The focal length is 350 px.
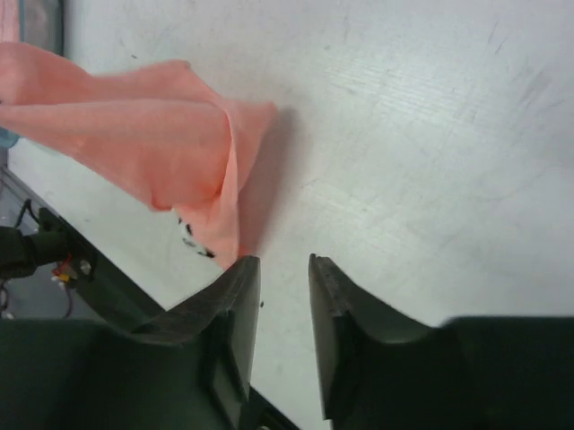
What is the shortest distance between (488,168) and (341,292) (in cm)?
24.8

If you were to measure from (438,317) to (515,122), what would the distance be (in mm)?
183

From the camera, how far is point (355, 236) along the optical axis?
1.190 feet

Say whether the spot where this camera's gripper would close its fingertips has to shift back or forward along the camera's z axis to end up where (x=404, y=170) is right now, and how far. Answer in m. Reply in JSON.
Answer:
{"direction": "forward", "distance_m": 0.174}

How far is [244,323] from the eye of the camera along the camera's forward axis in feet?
0.318

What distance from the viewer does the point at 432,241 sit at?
0.321 m

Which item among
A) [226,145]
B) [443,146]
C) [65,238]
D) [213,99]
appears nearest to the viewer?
[443,146]

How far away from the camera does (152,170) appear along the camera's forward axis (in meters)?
0.329

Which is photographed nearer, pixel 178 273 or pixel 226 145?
pixel 226 145

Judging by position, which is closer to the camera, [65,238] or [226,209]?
[226,209]

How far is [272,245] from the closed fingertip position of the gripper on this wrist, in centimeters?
27.7

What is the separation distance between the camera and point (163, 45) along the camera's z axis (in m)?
0.464

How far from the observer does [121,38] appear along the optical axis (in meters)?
0.509

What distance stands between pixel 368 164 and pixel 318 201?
0.067 metres

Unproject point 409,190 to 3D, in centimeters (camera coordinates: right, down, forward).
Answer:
(11.4, -2.2, 32.4)

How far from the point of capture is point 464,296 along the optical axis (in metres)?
0.315

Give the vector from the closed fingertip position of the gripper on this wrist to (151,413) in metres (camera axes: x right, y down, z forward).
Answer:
(-0.013, 0.005, -0.108)

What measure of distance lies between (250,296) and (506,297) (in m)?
0.275

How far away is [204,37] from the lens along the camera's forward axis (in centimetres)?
42.3

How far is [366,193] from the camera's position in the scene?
0.348m

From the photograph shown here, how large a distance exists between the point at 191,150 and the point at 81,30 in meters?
0.407

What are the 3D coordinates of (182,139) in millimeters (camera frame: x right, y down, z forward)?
(-93, -68, 320)

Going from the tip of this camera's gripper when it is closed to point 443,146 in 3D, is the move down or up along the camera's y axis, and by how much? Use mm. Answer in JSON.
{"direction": "up", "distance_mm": 77}

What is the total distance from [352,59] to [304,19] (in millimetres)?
69

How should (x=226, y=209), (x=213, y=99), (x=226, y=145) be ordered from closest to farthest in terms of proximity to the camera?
(x=226, y=145), (x=226, y=209), (x=213, y=99)

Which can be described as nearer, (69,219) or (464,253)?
(464,253)

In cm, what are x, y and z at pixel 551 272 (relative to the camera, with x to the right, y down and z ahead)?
(21.0, 4.7, 27.5)
